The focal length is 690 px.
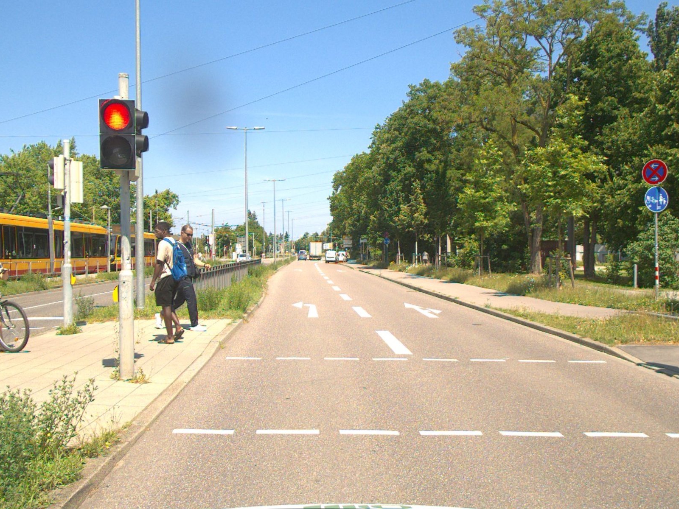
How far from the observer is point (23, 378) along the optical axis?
7.53 m

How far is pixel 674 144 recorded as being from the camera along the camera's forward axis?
29958 millimetres

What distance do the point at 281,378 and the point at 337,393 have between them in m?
1.11

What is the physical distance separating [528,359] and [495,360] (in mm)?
577

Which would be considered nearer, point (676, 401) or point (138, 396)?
point (138, 396)

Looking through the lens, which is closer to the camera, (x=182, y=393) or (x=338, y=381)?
(x=182, y=393)

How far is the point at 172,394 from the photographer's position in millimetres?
7105

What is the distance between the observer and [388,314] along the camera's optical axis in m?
17.1

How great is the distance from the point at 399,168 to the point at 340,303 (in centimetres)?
4035

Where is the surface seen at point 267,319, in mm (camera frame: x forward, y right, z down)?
(15591, -1645, 1406)

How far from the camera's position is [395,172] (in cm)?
6020

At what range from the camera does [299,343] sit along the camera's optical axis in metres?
11.3

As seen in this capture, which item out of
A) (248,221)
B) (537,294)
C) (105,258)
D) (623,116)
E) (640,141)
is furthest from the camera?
(105,258)

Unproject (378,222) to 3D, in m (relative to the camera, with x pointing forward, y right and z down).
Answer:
(70.66, 3.98, -3.16)

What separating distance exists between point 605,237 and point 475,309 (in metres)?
16.6

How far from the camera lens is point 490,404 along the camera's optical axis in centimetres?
701

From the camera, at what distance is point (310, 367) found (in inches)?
358

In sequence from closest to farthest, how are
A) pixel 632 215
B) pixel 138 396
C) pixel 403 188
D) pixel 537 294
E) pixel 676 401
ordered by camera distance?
pixel 138 396
pixel 676 401
pixel 537 294
pixel 632 215
pixel 403 188

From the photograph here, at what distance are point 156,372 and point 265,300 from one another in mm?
13474

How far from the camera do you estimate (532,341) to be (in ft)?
39.3

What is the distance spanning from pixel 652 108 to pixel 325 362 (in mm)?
27678

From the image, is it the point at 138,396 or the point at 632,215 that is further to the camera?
the point at 632,215

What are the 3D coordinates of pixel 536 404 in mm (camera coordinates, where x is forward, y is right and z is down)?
(7059, 2011, 1462)
